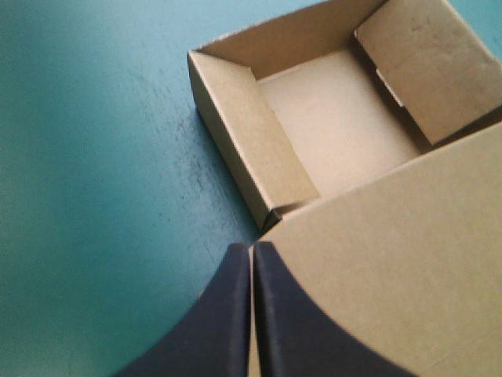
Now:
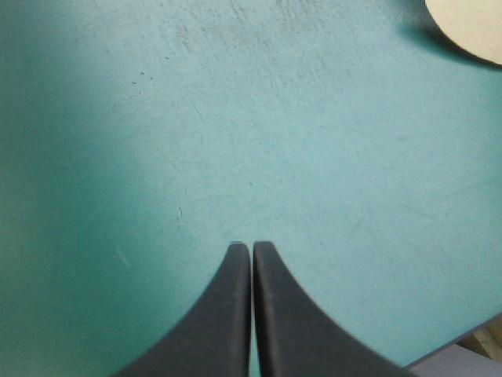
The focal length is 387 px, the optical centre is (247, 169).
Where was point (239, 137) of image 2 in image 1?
hidden
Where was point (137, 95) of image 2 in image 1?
[155, 243]
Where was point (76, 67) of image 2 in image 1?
[100, 214]
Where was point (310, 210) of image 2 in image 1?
hidden
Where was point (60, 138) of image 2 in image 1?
[90, 292]
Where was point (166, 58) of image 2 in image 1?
[180, 202]
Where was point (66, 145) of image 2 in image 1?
[95, 300]
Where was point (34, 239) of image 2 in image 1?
out of view
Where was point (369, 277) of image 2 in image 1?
out of view
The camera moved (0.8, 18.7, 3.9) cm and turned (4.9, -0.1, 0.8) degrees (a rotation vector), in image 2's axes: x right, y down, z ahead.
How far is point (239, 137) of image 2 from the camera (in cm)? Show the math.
Same point in image 1: hidden, so can't triangulate
Estimated depth ≈ 35.6 cm
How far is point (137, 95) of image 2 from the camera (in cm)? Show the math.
Same point in image 1: (155, 243)
Lens distortion: small
With the camera's turn undone = (155, 243) rotated by (-4.9, 0.1, -0.8) degrees = (155, 279)
Shift in y = 279 - 95 = 184 px
Pixels from centre = 279 - 169 = 110 px
Depth = (focal length * move down - pixels from centre * move ahead) / shift = (387 * 18.7 - 110 * 3.9) / 184 = (7236.9 - 429) / 184 = 6807.9 / 184 = 37.0 cm
